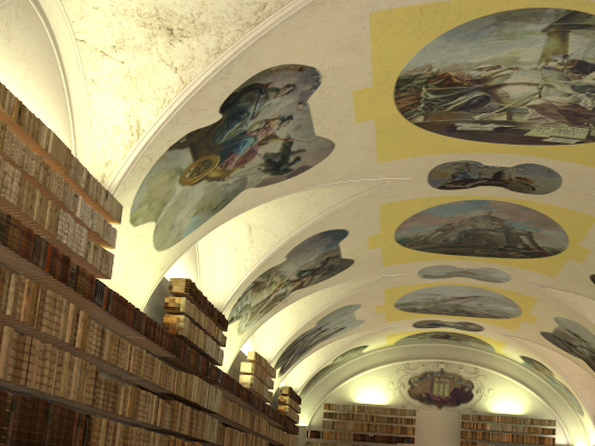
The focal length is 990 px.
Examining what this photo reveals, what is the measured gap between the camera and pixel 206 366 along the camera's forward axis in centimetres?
1772

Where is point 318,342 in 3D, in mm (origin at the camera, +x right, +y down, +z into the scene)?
(661, 3702, 30488)

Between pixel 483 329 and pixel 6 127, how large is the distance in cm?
2618

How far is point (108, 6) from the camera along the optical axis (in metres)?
11.1

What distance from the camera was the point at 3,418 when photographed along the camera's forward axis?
29.0 feet

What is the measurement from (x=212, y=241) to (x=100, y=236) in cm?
804

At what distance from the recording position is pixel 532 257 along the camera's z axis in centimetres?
2280

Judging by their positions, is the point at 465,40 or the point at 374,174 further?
the point at 374,174

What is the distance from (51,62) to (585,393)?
26.8m

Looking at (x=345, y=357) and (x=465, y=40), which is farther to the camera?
(x=345, y=357)

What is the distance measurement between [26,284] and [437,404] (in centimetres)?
2868

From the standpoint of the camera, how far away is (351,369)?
36842mm

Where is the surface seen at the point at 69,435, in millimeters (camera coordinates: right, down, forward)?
(-2438, 2278, 10572)

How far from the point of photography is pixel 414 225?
2105cm

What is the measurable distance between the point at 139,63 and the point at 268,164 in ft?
12.7

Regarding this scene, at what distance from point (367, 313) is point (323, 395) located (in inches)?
318

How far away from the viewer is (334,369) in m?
36.8

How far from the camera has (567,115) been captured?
1479 centimetres

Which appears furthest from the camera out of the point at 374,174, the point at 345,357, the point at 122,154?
the point at 345,357

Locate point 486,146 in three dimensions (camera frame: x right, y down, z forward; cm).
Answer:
(316, -128, 1646)

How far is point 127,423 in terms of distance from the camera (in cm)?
1480

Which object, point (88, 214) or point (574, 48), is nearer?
point (88, 214)

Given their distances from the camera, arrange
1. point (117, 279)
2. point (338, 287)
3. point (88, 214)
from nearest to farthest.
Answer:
point (88, 214), point (117, 279), point (338, 287)
